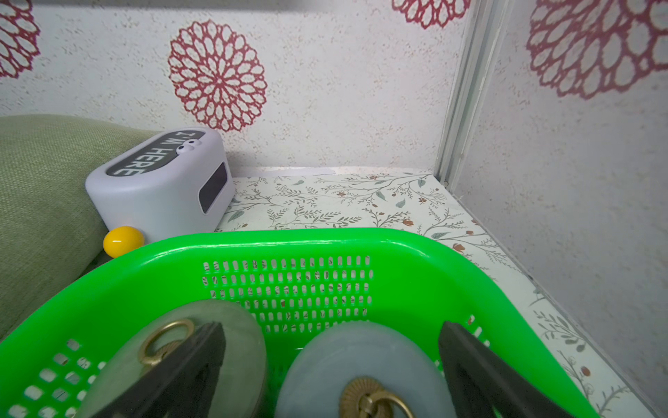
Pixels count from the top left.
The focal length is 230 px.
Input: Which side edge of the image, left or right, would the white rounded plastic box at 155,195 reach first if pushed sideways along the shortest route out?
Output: left
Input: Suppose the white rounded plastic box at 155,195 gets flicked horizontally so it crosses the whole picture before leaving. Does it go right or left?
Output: right
